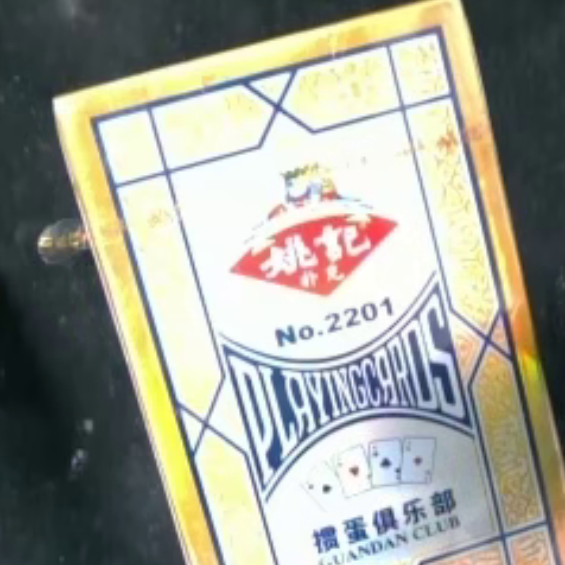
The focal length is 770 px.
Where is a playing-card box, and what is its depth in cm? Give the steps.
Location: (283, 162)
Edges: (142, 402), (526, 294)
Span in pixels = √((526 − 142)² + (402 − 294)²) = 399 px
Physical span ≈ 6.3 cm
Depth = focal length × physical span ÷ span in pixels = 770 × 6.3 ÷ 399 = 12.2 cm
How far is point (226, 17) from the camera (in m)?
0.122
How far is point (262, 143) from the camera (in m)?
0.114
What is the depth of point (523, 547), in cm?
12.4
